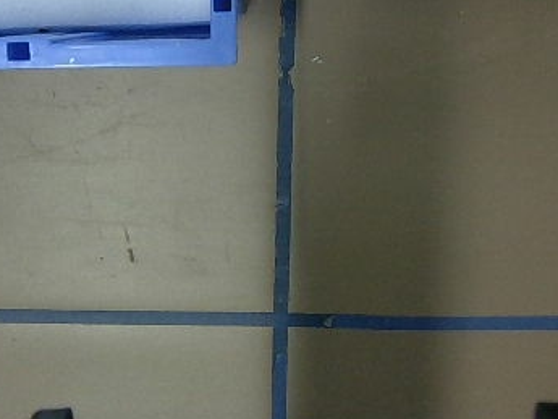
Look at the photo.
How far off is pixel (259, 46) from pixel (317, 15)? Measure in millimeters. Return JSON.
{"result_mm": 42}
Where along the depth axis is pixel (445, 181), counting from the camera? Measure in millimeters. Return JSON.
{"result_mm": 501}
Distance of pixel (94, 245) from the lens? Measure in millimeters. Return JSON.
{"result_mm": 508}
What depth does the camera see pixel (461, 49) at? Measure in millimeters. Return JSON.
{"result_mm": 480}
Give me the depth of pixel (317, 15). Measure in millimeters. Return JSON.
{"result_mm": 473}
What distance is pixel (259, 46) from the camera at? Measure in millimeters. Return JSON.
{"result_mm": 477}
distance camera pixel (181, 157)
Measure in millimeters. Return JSON.
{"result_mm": 494}
